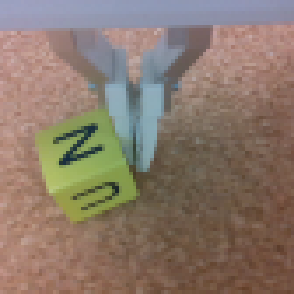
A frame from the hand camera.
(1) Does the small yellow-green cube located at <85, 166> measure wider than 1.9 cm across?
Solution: yep
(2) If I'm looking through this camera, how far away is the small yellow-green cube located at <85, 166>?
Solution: 14.8 cm from the camera.
